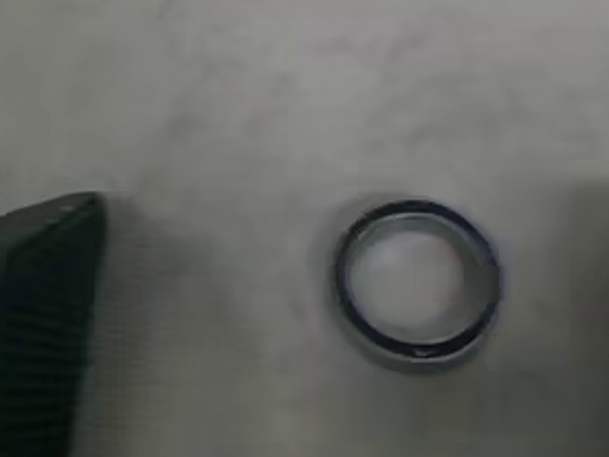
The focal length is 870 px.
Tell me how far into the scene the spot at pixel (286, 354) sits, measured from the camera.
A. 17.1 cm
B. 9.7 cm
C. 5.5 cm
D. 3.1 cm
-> B
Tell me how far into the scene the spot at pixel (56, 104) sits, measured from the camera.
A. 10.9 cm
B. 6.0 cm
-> A
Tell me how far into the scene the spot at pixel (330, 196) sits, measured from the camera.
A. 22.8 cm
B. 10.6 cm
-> B
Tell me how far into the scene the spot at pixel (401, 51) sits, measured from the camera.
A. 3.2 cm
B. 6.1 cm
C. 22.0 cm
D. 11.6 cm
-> D
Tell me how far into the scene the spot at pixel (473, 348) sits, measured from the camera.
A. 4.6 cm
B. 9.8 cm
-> B
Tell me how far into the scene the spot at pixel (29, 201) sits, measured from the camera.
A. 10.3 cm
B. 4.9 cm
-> A
